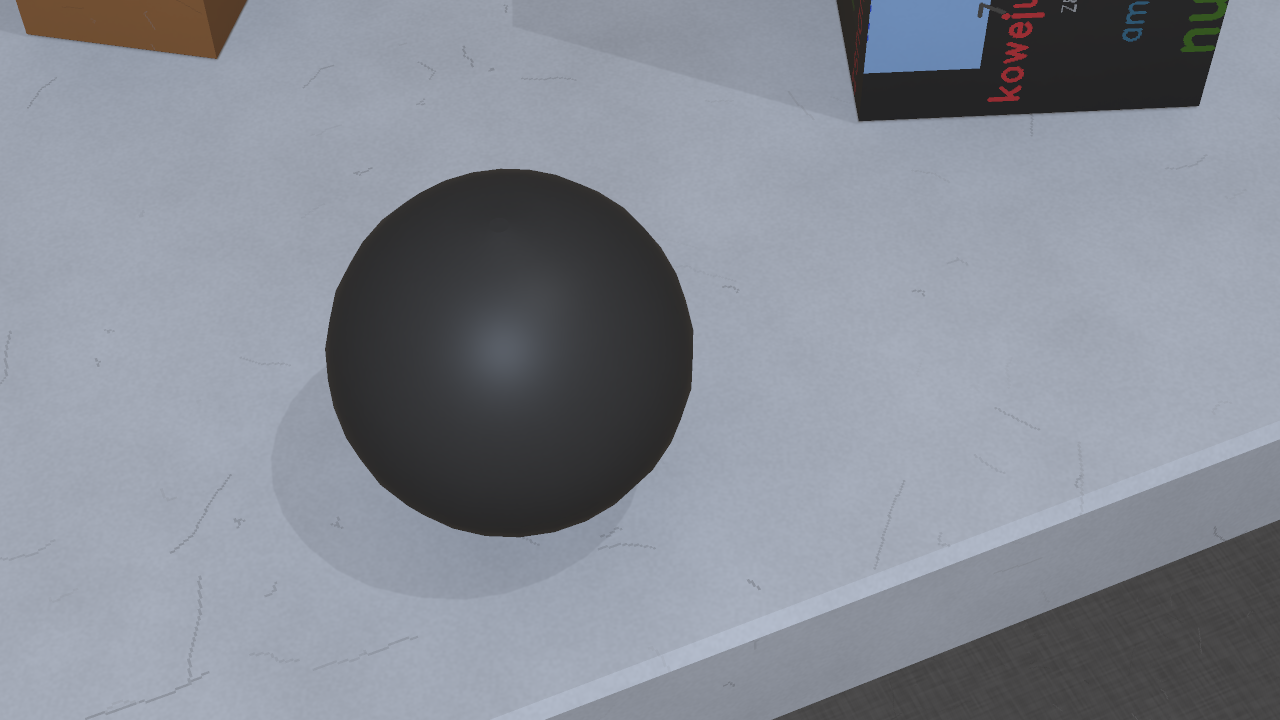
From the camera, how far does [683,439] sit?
0.304 metres

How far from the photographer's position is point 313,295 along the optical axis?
12.75 inches

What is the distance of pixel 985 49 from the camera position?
337mm

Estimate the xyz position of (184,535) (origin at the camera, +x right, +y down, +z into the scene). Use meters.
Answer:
(-0.069, 0.026, 0.293)

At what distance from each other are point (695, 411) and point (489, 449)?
0.189 feet

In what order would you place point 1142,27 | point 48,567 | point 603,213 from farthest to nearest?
point 1142,27
point 48,567
point 603,213

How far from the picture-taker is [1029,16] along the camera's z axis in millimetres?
332

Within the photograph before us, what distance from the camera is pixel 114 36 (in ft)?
1.189

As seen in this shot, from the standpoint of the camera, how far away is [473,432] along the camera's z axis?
0.842 feet

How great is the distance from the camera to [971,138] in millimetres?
347

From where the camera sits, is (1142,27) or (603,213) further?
(1142,27)

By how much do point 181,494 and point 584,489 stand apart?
71mm

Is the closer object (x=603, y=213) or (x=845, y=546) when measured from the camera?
(x=603, y=213)

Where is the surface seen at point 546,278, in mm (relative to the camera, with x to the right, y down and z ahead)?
(-12, -11, 257)

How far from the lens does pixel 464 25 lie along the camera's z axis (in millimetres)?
368

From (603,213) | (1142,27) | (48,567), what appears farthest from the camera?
(1142,27)

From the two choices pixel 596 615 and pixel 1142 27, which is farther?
pixel 1142 27

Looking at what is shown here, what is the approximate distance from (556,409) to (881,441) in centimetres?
6.8

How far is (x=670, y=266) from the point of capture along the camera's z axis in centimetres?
27.6

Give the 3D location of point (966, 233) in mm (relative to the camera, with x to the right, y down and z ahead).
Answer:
(56, -22, 332)

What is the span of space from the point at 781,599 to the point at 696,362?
0.047 meters

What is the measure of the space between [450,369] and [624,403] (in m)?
0.024

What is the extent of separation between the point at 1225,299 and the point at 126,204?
188 millimetres
